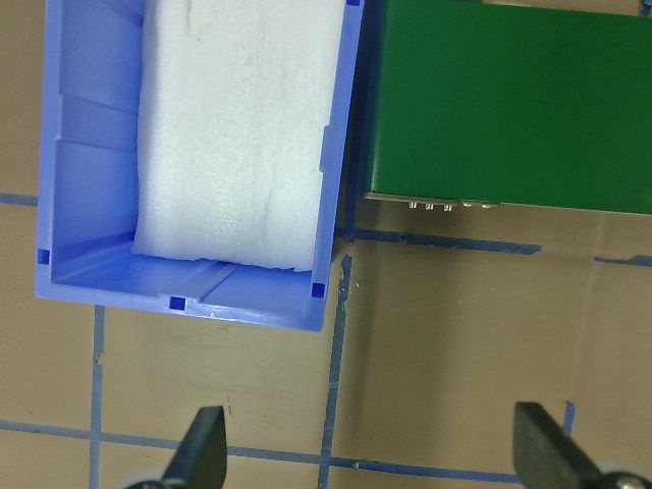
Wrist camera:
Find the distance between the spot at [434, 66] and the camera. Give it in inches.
Roughly 14 in.
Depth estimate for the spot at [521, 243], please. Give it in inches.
18 in or so.
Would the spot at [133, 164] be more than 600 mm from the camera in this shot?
no
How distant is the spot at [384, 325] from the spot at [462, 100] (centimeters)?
Roughly 22 cm.
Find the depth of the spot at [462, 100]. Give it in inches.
It's about 14 in away.
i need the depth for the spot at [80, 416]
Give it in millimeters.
About 484 mm from the camera.
